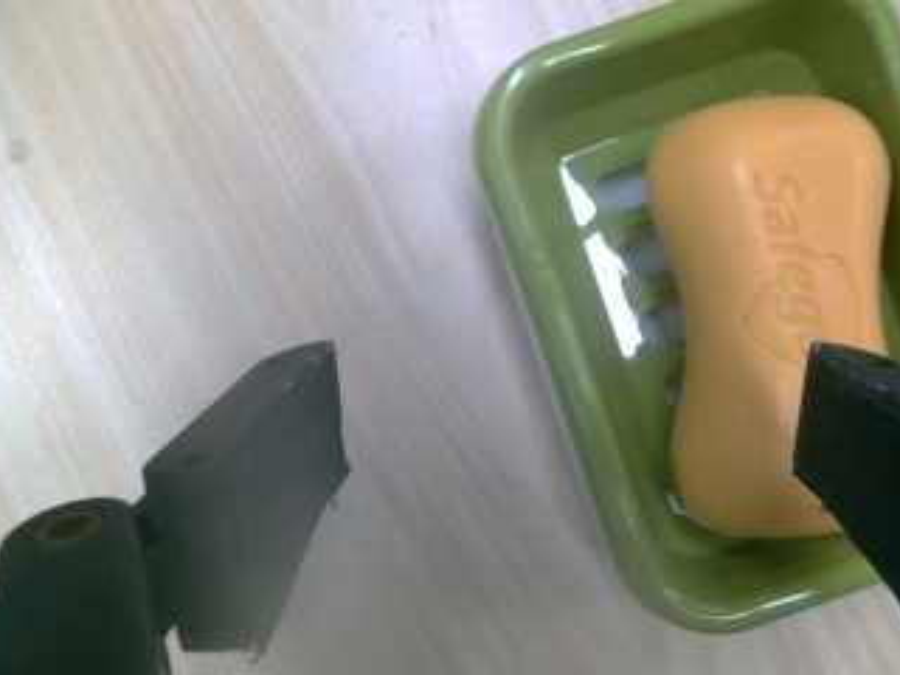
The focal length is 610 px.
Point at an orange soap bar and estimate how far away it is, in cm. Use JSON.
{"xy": [769, 296], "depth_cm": 12.0}
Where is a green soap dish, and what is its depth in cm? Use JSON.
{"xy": [541, 268], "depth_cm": 12.5}
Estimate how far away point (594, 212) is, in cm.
15.1
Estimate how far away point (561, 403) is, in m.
0.130
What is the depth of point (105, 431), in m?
0.160
